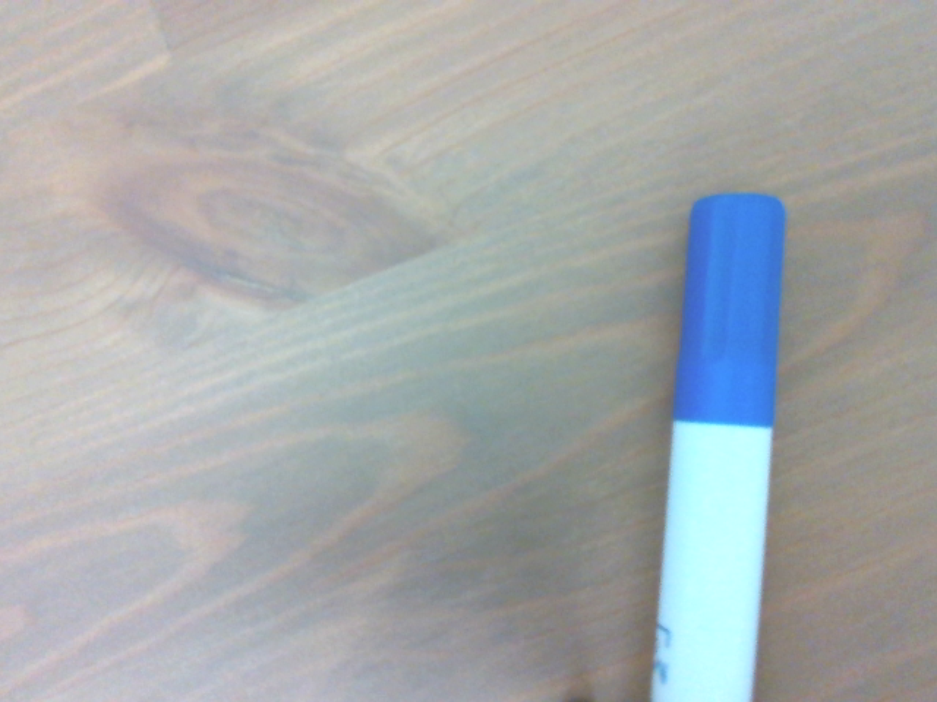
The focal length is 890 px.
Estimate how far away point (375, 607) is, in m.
0.147
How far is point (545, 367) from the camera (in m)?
0.149
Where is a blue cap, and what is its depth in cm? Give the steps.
Pixel: (726, 366)
Edges: (723, 423), (738, 194)
Size in pixels = √((738 − 723)² + (423 − 194)²) = 229 px
Real size ≈ 3.5 cm
Distance = focal length × real size ÷ size in pixels = 890 × 3.5 ÷ 229 = 13.6 cm
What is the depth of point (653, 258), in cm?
14.9
